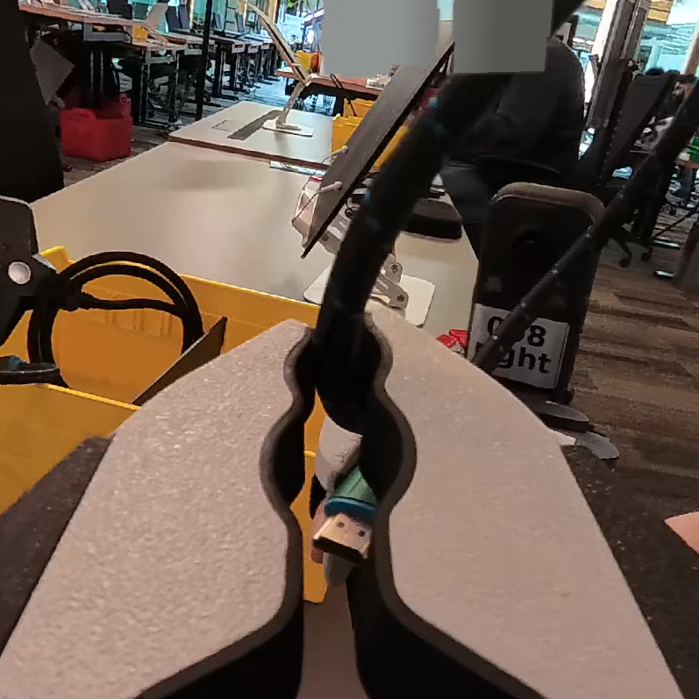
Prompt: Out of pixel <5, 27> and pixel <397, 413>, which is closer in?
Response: Pixel <397, 413>

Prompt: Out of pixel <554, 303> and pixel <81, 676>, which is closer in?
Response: Pixel <81, 676>

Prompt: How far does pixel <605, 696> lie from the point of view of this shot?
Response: 6.4 cm

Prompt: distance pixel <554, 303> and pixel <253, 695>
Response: 23.6 cm

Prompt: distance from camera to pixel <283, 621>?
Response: 7.0 cm

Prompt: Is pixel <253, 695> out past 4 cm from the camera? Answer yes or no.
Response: Yes

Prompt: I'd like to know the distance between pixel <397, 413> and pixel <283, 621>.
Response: 3.7 cm

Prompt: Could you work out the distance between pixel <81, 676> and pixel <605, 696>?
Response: 4.8 cm

